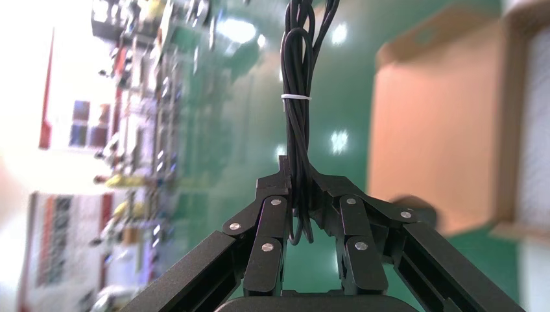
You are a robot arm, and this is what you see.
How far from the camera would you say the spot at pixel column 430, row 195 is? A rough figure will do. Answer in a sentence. It's about 0.4 m away.
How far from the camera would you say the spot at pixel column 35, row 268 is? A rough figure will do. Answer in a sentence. It's about 3.4 m away.
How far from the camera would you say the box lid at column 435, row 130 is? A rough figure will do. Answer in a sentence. It's about 0.4 m away.
